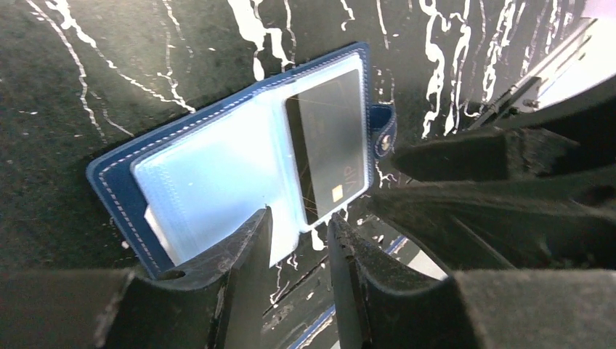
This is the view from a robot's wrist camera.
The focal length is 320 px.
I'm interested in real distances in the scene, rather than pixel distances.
Q1. What's the straight distance from pixel (447, 174) over to pixel (380, 186)?
A1. About 9.7 cm

Q2. which of pixel (359, 224) and pixel (372, 100) does the camera see from farther away
A2. Pixel (359, 224)

Q3. Which is closer: pixel (380, 186), pixel (25, 238)?
A3. Pixel (25, 238)

Q4. hey which is further back, pixel (447, 87) or pixel (447, 174)
A4. Pixel (447, 87)

